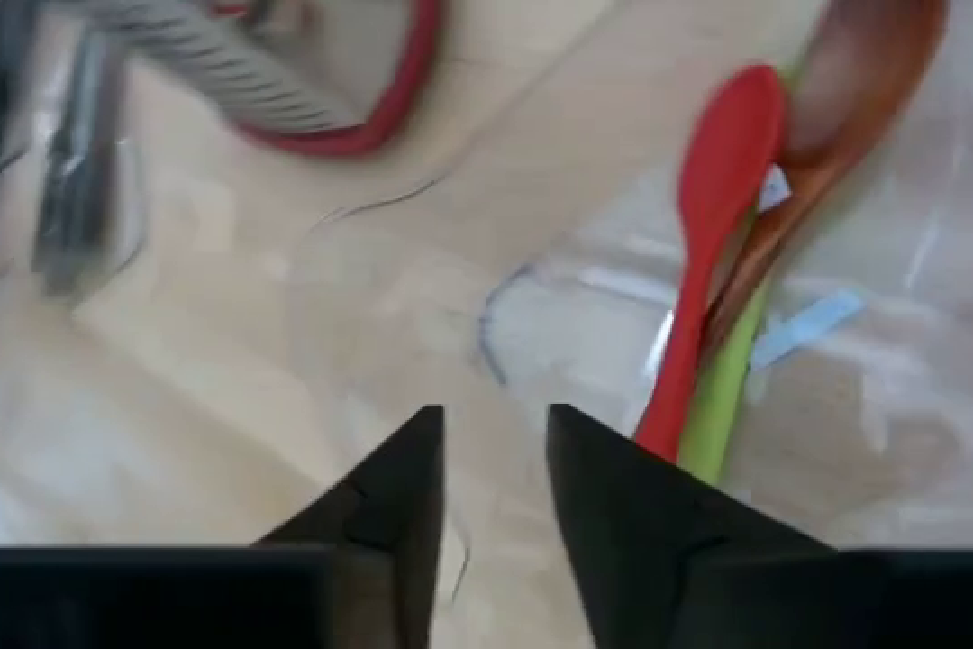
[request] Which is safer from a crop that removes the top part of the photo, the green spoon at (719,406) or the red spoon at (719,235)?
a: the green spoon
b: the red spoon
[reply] a
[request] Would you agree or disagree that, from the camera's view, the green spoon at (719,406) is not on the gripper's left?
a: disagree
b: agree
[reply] b
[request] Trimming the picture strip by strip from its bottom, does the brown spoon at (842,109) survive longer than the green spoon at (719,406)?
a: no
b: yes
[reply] b
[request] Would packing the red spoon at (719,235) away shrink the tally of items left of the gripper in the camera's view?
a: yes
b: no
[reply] b
